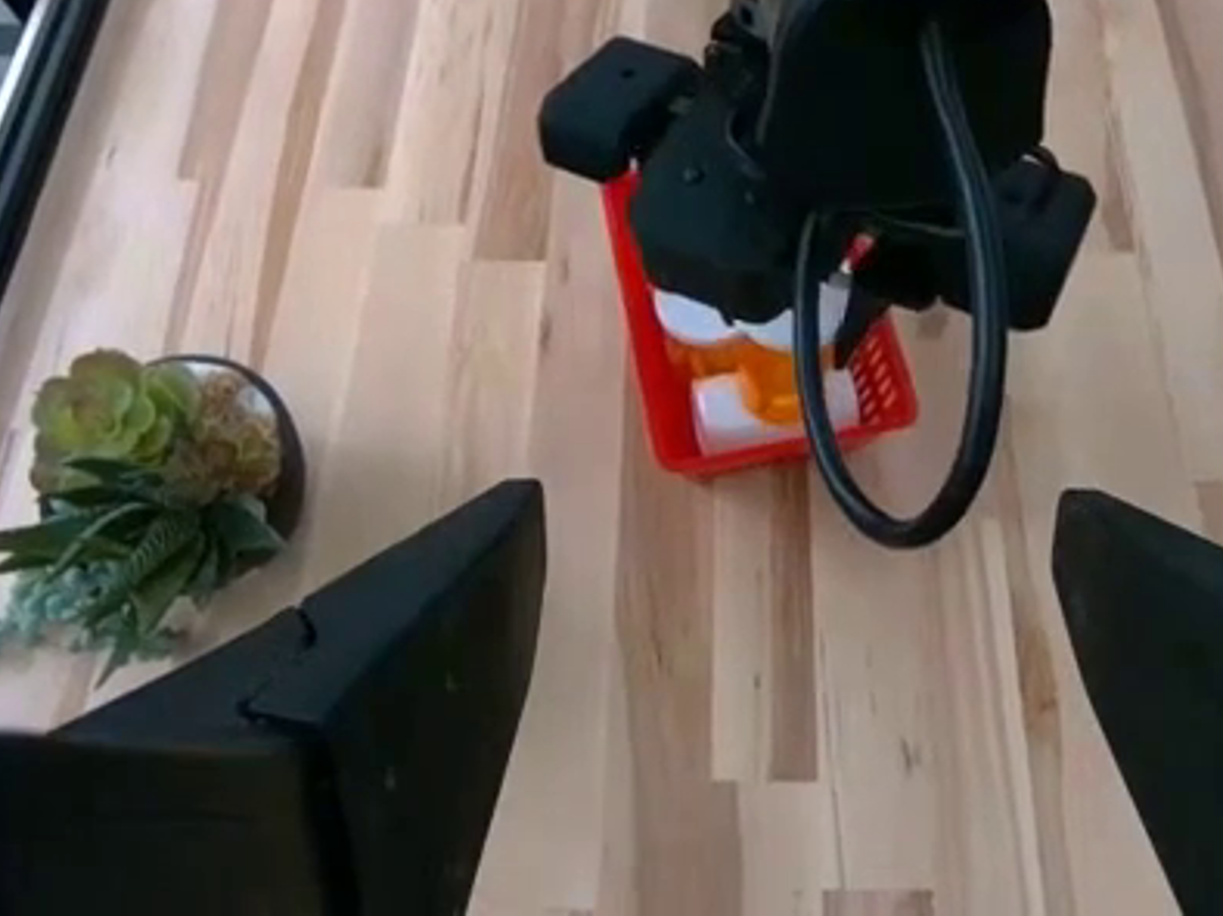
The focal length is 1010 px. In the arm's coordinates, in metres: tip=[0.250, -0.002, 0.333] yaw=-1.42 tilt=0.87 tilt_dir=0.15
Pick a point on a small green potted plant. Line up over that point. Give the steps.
Small green potted plant: at (169, 448)
Spot straight below the gripper: (755, 832)
Error right in the image ≈ -0.220 m
Error up in the image ≈ 0.122 m
Image right, in the arm's axes = (cos(yaw), sin(yaw)) = (cos(-1.42), sin(-1.42)) = (0.150, -0.989)
Image up, in the arm's axes = (-sin(yaw), cos(yaw)) = (0.989, 0.150)
Move = error right × image right + error up × image up = -0.220 × (0.150, -0.989) + 0.122 × (0.989, 0.150) = (0.088, 0.236) m
Goal = tip + move = (0.250, -0.002) + (0.088, 0.236) = (0.338, 0.234) m
Distance to move = √(0.088² + 0.236²) = 0.252 m
Lined up before moving (within 0.02 m)? 0.252 ≥ 0.02, so no
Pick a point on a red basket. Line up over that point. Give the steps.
Red basket: at (880, 367)
Spot straight below the gripper: (755, 832)
Error right in the image ≈ 0.057 m
Error up in the image ≈ 0.183 m
Image right, in the arm's axes = (cos(yaw), sin(yaw)) = (cos(-1.42), sin(-1.42)) = (0.150, -0.989)
Image up, in the arm's axes = (-sin(yaw), cos(yaw)) = (0.989, 0.150)
Move = error right × image right + error up × image up = 0.057 × (0.150, -0.989) + 0.183 × (0.989, 0.150) = (0.190, -0.029) m
Goal = tip + move = (0.250, -0.002) + (0.190, -0.029) = (0.440, -0.031) m
Distance to move = √(0.190² + (-0.029)²) = 0.192 m
Lined up before moving (within 0.02 m)? 0.192 ≥ 0.02, so no
